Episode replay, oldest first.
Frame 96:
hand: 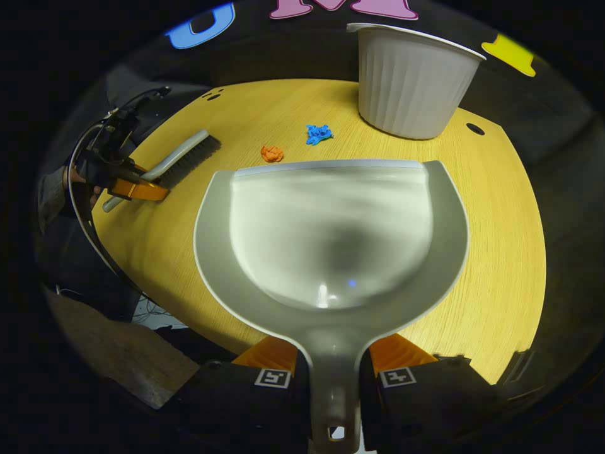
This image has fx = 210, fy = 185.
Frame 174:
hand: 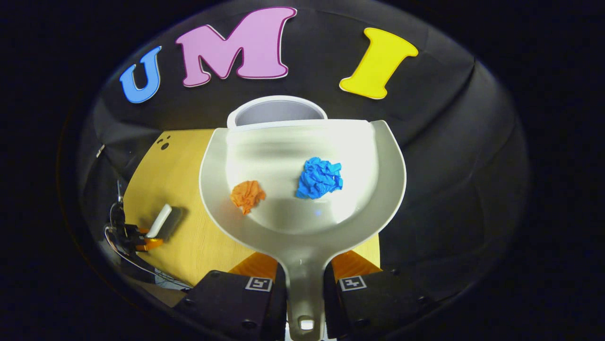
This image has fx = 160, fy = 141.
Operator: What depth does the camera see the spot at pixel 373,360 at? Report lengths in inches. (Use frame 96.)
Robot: approximately 3.1 in
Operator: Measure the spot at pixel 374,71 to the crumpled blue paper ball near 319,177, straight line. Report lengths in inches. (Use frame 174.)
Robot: approximately 13.9 in
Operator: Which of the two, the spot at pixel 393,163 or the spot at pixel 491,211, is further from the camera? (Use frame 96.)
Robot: the spot at pixel 491,211
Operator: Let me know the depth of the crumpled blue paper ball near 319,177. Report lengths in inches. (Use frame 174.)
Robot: approximately 6.4 in
